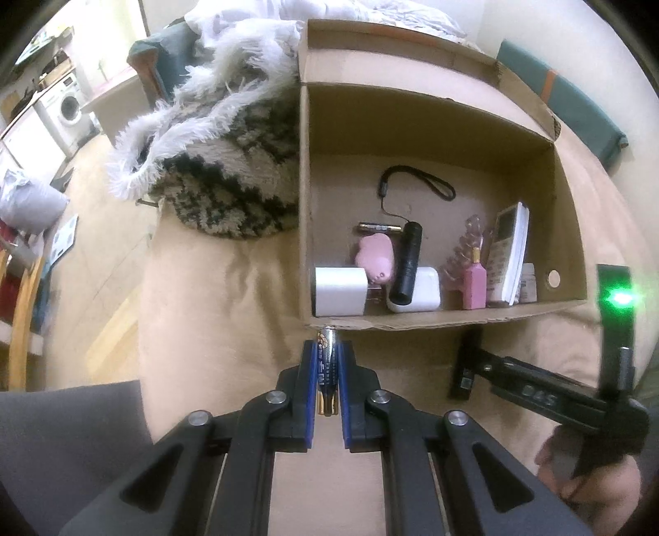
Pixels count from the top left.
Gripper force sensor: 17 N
<question>Quick one: depth of pixel <452, 85> in inches? Leave out the unit.</question>
<answer>7.2</answer>
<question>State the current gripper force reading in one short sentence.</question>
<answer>The gripper force reading is 17 N.</answer>
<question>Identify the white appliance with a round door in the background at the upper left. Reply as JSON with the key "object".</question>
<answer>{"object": "washing machine"}</answer>
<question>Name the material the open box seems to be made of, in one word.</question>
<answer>Cardboard</answer>
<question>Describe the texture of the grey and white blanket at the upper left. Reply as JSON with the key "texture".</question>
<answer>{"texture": "shaggy"}</answer>
